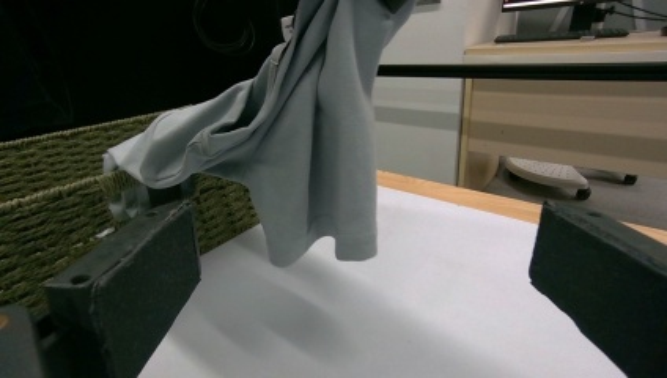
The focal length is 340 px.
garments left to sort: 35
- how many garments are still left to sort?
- 35 garments
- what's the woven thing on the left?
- It looks like a woven basket.
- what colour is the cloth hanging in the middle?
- It's a pale blue-grey.
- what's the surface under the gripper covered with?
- a plain white sheet or top
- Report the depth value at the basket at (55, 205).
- 270mm
